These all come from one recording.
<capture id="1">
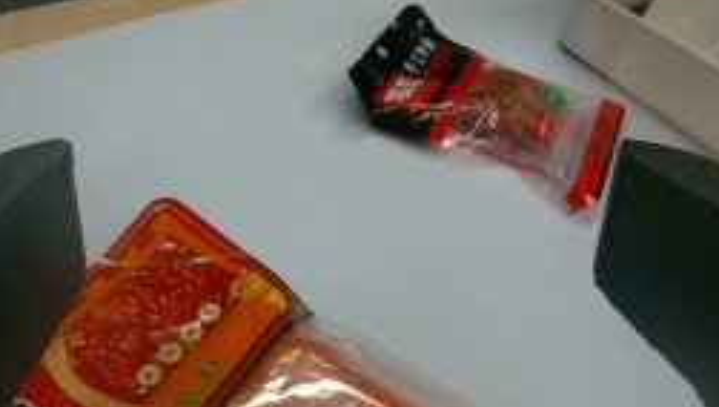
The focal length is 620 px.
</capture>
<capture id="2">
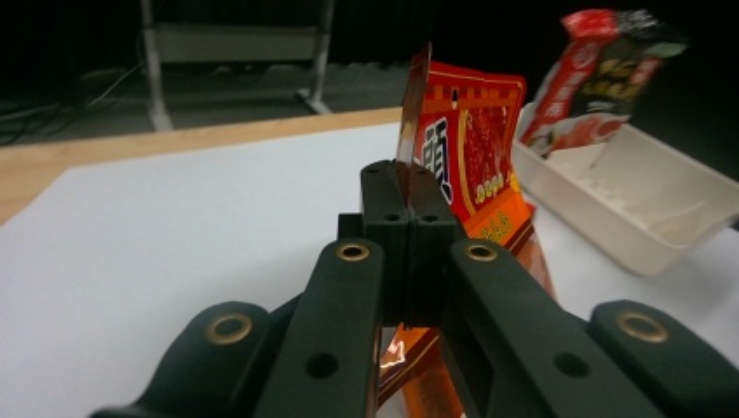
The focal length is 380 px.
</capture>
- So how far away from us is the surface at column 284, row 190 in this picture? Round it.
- Approximately 15 inches.
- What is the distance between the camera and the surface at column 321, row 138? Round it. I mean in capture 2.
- Approximately 19 inches.
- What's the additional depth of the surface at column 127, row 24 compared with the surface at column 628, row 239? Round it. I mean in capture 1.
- Approximately 12 inches.
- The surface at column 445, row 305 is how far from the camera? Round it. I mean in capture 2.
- Approximately 3 inches.
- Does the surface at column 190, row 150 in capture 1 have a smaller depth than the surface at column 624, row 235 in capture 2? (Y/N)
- Y.
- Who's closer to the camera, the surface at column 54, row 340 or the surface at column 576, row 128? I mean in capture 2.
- The surface at column 54, row 340.
